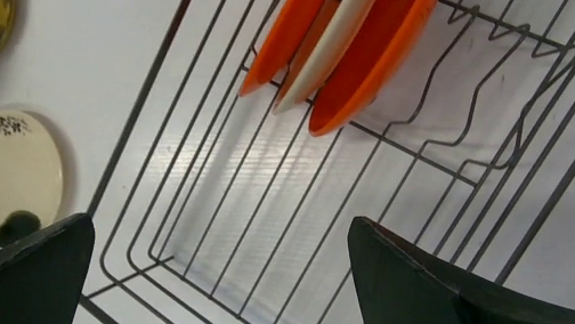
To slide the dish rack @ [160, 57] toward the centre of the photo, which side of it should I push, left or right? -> Left
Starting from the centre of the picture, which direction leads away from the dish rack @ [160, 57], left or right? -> Right
